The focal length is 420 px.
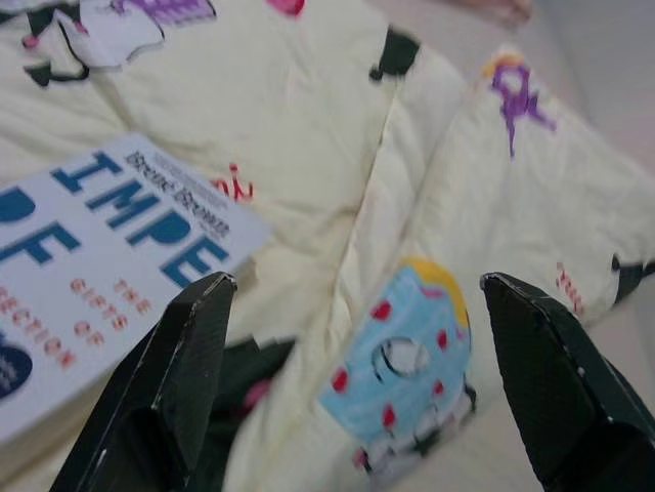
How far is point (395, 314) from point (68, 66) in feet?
1.102

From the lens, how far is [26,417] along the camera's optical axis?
19.7 centimetres

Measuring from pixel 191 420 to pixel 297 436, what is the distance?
0.180 m

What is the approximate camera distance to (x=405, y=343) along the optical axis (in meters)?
0.289

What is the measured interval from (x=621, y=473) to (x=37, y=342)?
0.255 metres

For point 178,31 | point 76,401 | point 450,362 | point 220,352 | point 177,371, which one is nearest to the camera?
point 177,371

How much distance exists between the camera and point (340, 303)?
36.3 cm

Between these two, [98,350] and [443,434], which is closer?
[98,350]

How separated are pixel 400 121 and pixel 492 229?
192 millimetres

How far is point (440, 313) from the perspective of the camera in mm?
316

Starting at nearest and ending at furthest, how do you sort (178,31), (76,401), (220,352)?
(220,352) < (76,401) < (178,31)

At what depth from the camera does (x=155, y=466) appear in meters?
0.072

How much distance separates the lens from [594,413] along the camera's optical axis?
0.067 m

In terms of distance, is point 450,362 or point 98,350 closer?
point 98,350

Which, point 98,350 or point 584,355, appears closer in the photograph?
point 584,355

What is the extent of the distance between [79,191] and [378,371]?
0.797ft

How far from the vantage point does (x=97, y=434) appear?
62 mm

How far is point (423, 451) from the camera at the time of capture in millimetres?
306

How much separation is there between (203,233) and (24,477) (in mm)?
171

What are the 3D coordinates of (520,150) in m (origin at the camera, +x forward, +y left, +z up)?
(0.515, -0.236, 0.116)

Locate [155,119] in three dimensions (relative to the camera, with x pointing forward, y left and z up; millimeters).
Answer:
(362, 153, 108)

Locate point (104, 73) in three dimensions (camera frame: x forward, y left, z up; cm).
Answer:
(35.9, 19.6, 14.8)

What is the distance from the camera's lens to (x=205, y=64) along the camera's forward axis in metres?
0.428
